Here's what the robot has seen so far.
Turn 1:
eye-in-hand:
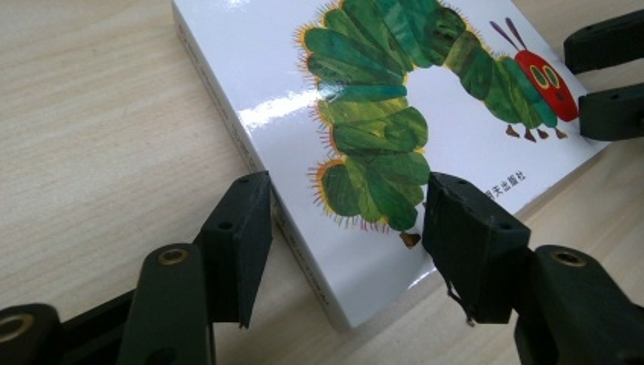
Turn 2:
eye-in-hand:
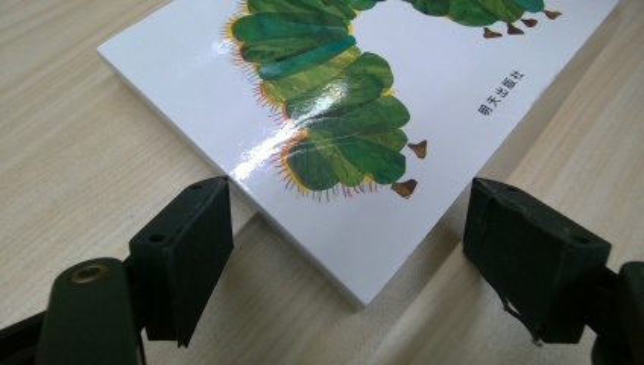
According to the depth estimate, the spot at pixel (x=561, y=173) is 116 mm from the camera.
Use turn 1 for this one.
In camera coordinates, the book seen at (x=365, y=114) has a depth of 111 mm.
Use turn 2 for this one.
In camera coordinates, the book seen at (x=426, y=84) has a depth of 102 mm.
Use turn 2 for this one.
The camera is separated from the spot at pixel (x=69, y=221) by 109 mm.
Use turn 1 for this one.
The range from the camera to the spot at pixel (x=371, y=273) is 92 mm.
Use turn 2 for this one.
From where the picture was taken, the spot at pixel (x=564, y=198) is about 112 mm away.
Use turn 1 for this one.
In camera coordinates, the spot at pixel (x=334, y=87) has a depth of 111 mm.
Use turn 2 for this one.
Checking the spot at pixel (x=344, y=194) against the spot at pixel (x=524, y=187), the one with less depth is the spot at pixel (x=344, y=194).
